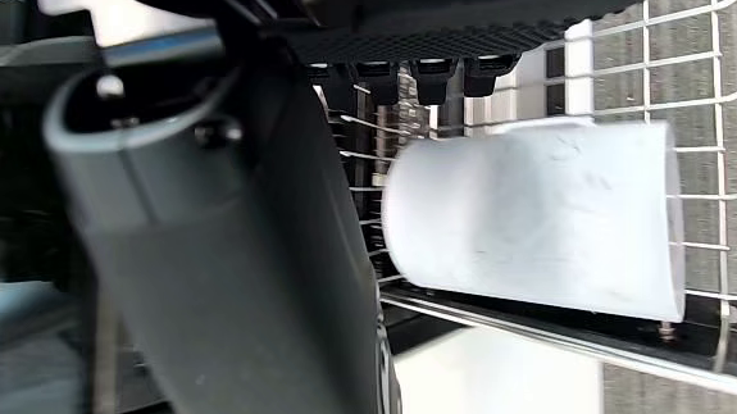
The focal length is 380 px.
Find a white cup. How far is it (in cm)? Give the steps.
Location: (559, 215)
Opposite edges: (531, 126), (535, 301)
Size in the image = sqrt((535 - 531)^2 + (301 - 126)^2) = 175 px
Actual size: about 6.9 cm
Depth = focal length * actual size / size in the image = 380 * 6.9 / 175 = 15.0 cm
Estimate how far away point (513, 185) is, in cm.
15.2
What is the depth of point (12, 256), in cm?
13.1
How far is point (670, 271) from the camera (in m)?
0.129
